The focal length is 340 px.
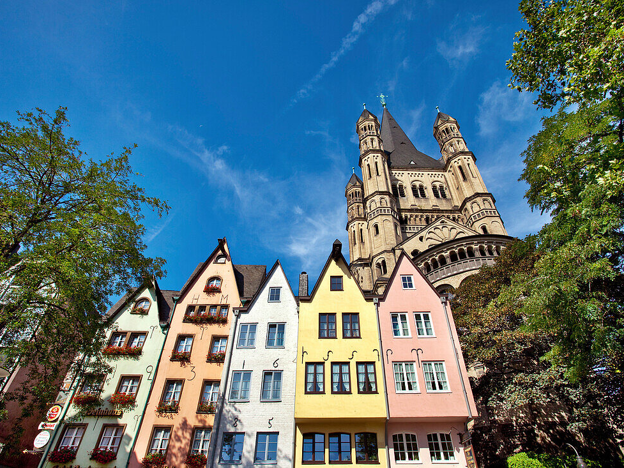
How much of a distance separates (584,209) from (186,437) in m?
19.5

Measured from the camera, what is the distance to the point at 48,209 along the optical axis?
42.7 ft

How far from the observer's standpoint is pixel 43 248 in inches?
487

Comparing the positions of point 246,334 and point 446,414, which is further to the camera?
point 246,334

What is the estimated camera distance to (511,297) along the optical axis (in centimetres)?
1901

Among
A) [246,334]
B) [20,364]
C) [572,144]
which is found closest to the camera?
[20,364]

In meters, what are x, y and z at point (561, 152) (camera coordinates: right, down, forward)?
(11.07, -3.64, 15.33)

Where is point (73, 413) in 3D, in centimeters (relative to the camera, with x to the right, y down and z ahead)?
(-1210, 908, 1671)

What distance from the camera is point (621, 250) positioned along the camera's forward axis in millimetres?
13460

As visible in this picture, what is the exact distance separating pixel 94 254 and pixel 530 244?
21777 millimetres

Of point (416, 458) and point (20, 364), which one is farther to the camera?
point (416, 458)

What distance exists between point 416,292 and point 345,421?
8078 millimetres

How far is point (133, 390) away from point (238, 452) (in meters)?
6.66

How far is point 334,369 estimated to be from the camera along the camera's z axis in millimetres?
17264

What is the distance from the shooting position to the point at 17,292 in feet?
38.4

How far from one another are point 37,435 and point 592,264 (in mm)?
26516

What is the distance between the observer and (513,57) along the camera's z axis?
15.0 m

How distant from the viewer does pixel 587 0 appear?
1277cm

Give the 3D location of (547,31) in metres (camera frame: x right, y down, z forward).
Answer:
(9.62, -8.31, 14.10)

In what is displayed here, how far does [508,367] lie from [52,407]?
83.8ft

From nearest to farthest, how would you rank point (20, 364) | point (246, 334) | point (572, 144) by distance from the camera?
point (20, 364)
point (572, 144)
point (246, 334)

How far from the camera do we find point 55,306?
42.3 feet

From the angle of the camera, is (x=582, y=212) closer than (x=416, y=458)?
Yes
